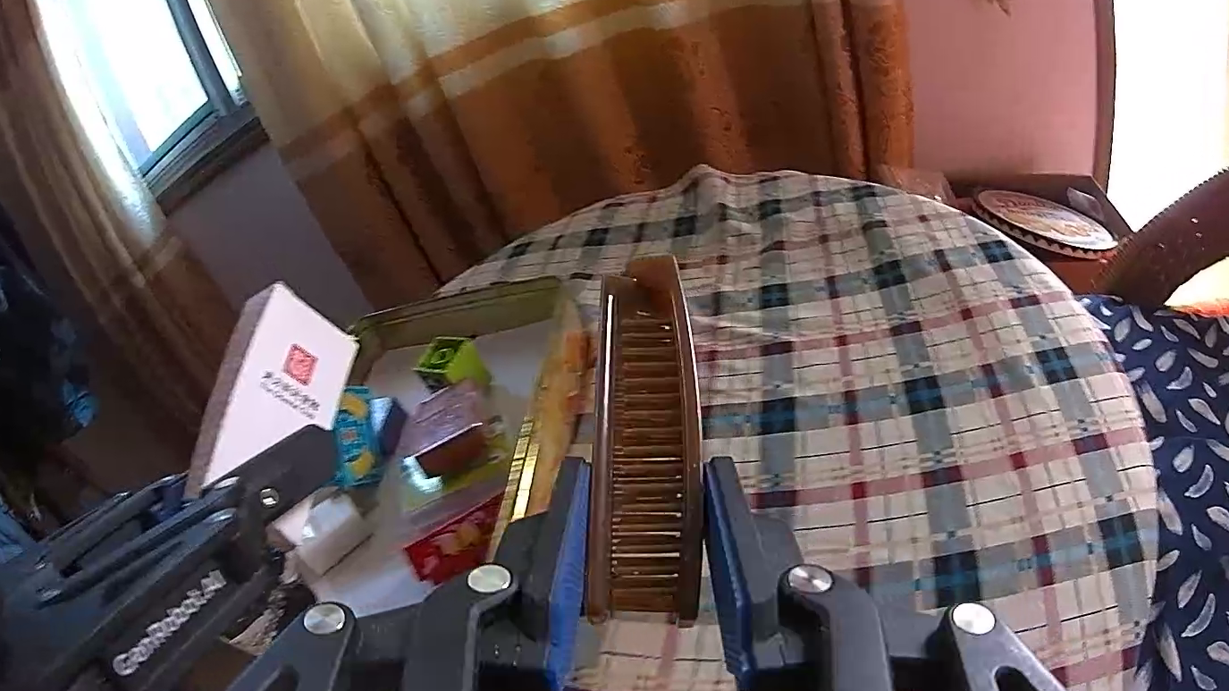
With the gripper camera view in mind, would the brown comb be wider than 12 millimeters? Yes
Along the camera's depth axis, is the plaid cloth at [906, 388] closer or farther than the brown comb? Farther
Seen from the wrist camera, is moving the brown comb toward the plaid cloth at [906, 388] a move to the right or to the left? Right
